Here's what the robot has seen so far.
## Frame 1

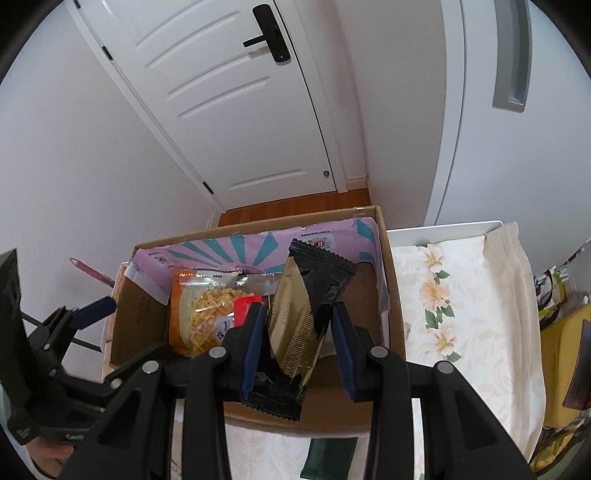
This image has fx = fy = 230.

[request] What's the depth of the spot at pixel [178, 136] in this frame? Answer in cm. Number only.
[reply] 95.7
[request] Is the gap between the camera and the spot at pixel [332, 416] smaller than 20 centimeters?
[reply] Yes
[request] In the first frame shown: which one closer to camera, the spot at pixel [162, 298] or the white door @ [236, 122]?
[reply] spot at pixel [162, 298]
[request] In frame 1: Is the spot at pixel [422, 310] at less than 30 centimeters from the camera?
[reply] Yes
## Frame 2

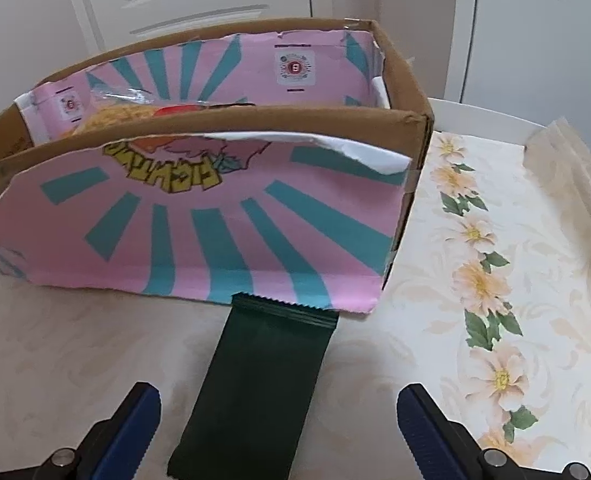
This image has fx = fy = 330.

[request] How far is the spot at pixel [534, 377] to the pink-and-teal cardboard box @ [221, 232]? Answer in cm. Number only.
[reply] 17.1
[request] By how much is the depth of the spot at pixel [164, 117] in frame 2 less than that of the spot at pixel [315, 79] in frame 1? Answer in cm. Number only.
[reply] 62.7
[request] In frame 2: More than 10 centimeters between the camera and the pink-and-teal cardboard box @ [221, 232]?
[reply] Yes
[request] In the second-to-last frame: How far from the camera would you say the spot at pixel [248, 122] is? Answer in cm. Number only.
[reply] 92.0
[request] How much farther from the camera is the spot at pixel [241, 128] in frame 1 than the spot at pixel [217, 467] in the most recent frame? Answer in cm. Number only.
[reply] 83.8
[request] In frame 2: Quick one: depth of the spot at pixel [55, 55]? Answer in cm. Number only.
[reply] 78.8
